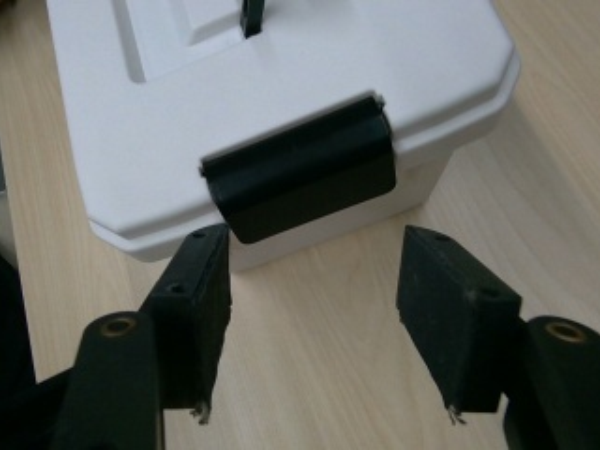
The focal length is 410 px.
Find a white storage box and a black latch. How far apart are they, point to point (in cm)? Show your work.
White storage box: at (188, 96), depth ≈ 16.2 cm
Black latch: at (304, 173), depth ≈ 14.7 cm
Difference in the image plane ≈ 5.6 cm
Depth difference = 16.2 − 14.7 = 1.5 cm
Total distance = √(difference in the image plane² + depth difference²) = √(5.6² + 1.5²) = 5.8 cm
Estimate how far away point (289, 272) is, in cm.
28.4
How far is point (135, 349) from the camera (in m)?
0.062
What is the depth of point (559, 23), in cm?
29.5
